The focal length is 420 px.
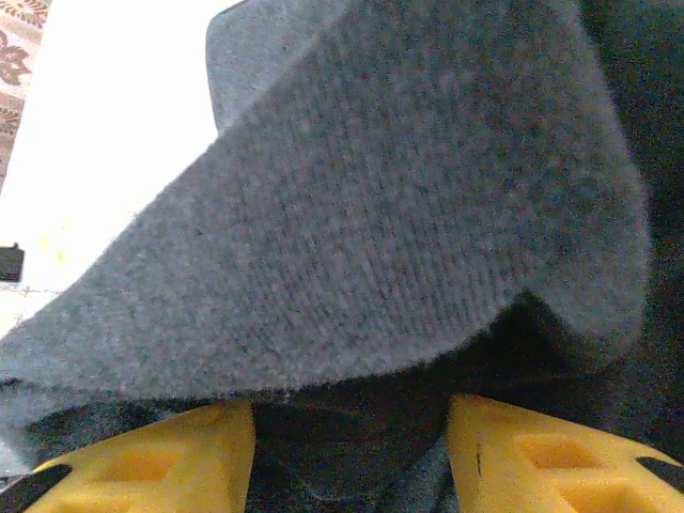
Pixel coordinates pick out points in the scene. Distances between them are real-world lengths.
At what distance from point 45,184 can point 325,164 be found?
49.5 centimetres

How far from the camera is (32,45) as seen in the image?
1.736 ft

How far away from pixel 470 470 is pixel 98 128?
16.76 inches

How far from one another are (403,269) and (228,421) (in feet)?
0.151

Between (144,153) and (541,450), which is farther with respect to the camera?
(144,153)

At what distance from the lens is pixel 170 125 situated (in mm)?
322

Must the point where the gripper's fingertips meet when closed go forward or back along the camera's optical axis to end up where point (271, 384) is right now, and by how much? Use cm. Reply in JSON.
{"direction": "back", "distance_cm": 3.3}

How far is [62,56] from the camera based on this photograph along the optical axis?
438mm

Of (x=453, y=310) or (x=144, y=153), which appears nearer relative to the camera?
(x=453, y=310)

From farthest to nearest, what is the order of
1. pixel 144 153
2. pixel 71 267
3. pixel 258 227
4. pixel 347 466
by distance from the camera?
pixel 71 267 → pixel 144 153 → pixel 347 466 → pixel 258 227

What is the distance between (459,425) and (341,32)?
75 mm

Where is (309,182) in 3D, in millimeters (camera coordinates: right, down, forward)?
(-5, -10, 57)

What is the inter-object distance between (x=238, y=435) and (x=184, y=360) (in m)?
0.031

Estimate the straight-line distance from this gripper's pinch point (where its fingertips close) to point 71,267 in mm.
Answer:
392

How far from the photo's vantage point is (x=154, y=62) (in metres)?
0.343

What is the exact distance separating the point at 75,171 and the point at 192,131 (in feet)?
0.581

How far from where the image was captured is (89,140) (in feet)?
1.283

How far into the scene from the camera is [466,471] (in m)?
0.081

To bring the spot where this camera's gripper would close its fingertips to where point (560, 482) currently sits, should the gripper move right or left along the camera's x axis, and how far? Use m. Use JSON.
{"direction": "right", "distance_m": 0.029}

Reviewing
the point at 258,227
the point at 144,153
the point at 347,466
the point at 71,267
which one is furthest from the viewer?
the point at 71,267

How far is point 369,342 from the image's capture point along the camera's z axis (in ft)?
0.192

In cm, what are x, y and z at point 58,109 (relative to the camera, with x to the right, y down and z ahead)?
(-30.1, -15.4, 43.3)

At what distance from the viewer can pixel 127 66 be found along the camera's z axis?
0.365m

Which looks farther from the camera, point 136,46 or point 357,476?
point 136,46

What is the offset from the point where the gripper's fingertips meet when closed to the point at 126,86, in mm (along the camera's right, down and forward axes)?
(-193, -185, 270)

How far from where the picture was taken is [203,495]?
2.51 inches

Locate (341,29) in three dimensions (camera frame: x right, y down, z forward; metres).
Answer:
(0.000, -0.029, 0.054)
